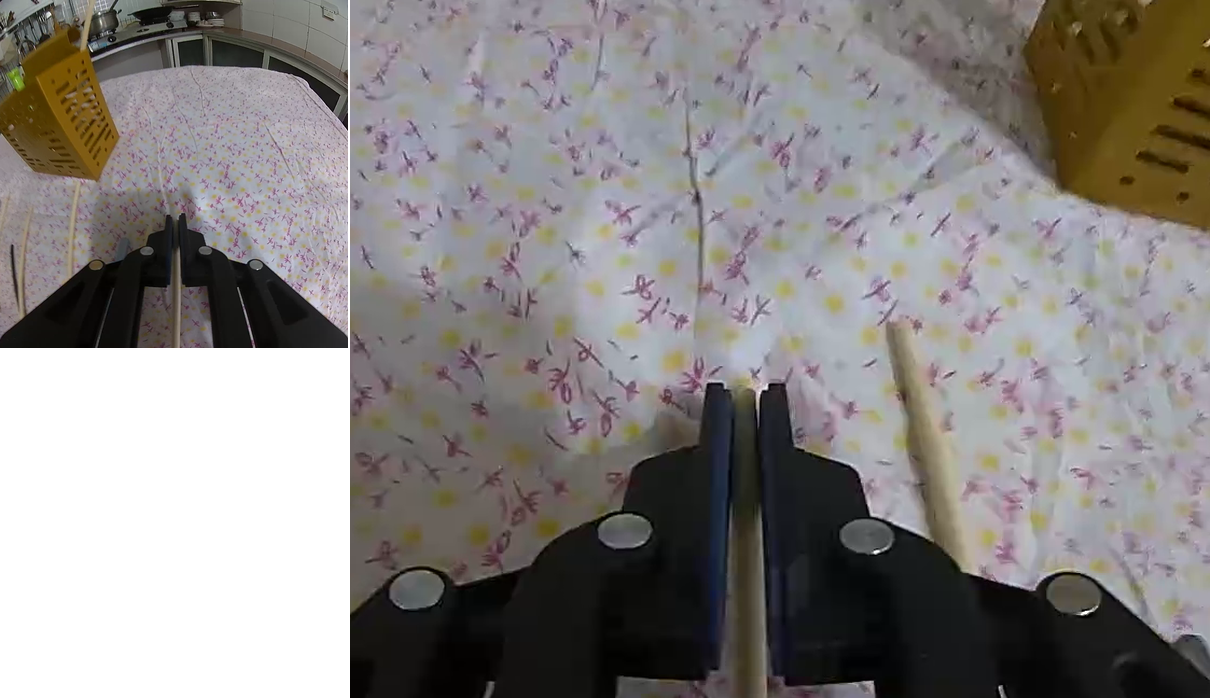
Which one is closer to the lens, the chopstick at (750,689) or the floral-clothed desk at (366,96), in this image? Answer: the chopstick
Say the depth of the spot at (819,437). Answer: 13.9 centimetres
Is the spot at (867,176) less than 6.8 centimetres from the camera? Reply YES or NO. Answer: NO
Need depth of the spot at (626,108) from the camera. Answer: 16.8 centimetres
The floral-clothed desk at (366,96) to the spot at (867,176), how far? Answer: 14.9 centimetres
